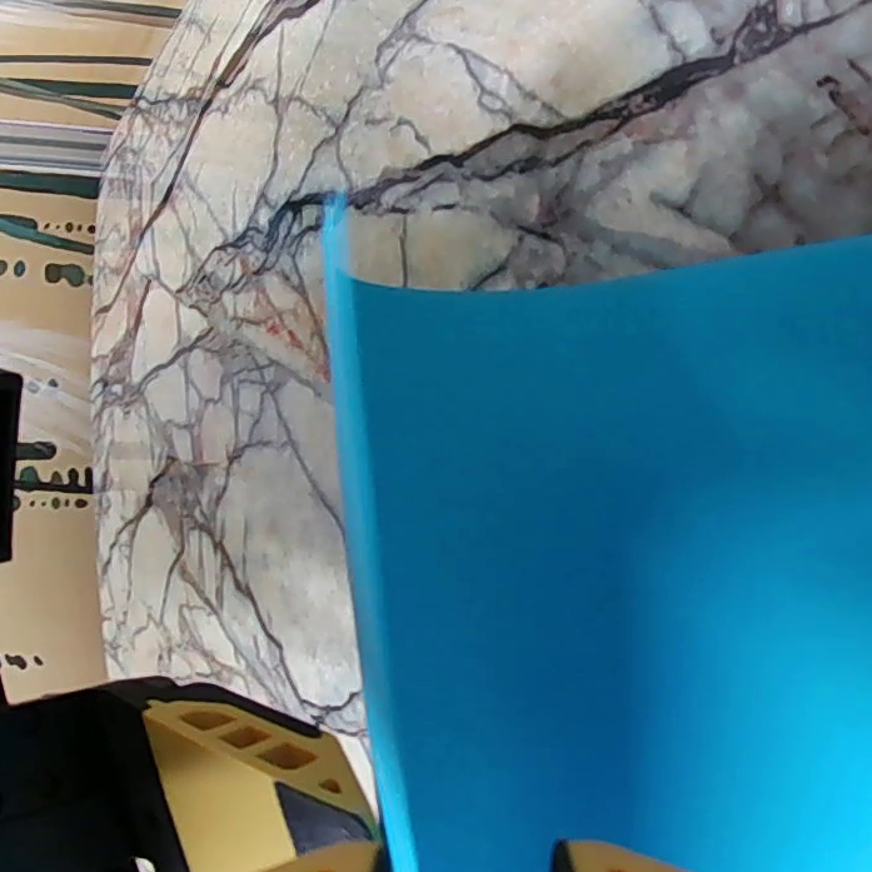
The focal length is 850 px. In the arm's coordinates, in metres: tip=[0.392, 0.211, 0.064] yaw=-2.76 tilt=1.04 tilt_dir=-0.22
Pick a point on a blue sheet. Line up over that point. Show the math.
Blue sheet: pixel (663, 528)
Where the gripper would land: (787, 701)
Gap right in the image ≈ -0.025 m
Gap up in the image ≈ 0.027 m
Image right, in the arm's axes = (cos(yaw), sin(yaw)) = (cos(-2.76), sin(-2.76)) = (-0.928, -0.372)
Image up, in the arm's axes = (-sin(yaw), cos(yaw)) = (0.372, -0.928)
Move = gap right × image right + gap up × image up = -0.025 × (-0.928, -0.372) + 0.027 × (0.372, -0.928) = (0.033, -0.016) m
New position = tip + move = (0.392, 0.211) + (0.033, -0.016) = (0.425, 0.195) m
Distance to move = √(0.033² + (-0.016)²) = 0.037 m
Lined up already (within 0.02 m)? 0.037 ≥ 0.02, so no
